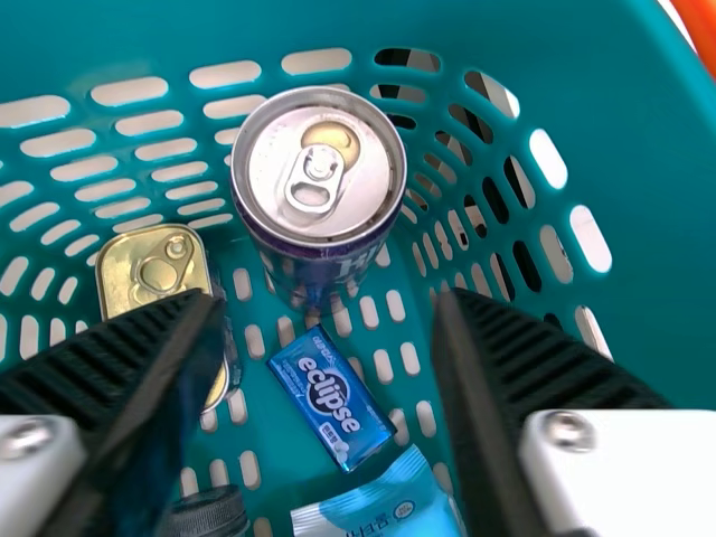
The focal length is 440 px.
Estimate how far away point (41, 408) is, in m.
0.074
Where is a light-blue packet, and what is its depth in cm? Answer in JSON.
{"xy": [386, 505], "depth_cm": 22.5}
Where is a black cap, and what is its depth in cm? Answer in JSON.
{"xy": [209, 514], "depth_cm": 20.1}
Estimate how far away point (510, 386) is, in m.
0.083
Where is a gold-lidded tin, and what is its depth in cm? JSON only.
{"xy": [154, 270], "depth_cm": 22.5}
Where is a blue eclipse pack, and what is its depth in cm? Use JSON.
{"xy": [330, 398], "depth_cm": 24.3}
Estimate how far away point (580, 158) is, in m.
0.131
